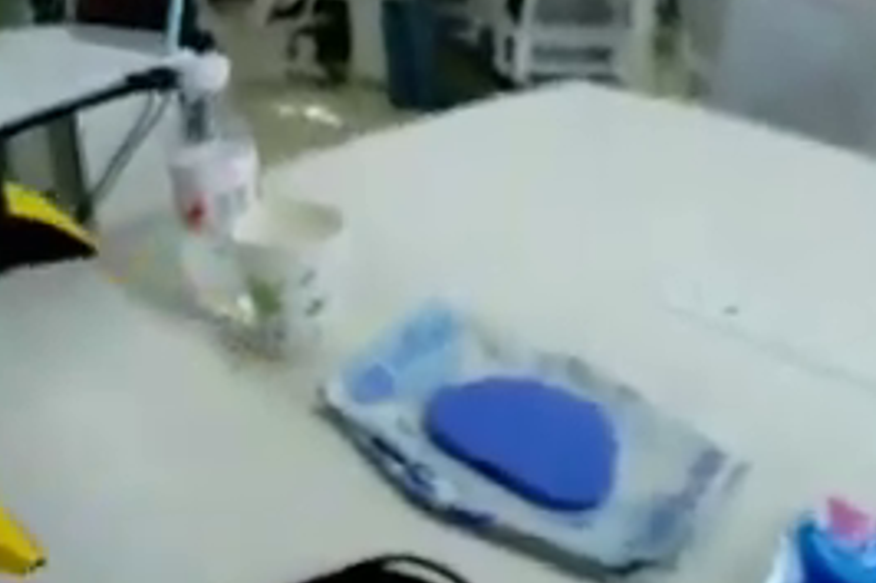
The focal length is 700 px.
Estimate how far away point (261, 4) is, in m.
4.153
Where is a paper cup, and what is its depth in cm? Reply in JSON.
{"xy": [278, 222], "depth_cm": 44.1}
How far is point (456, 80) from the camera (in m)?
3.549
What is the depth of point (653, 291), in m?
0.515
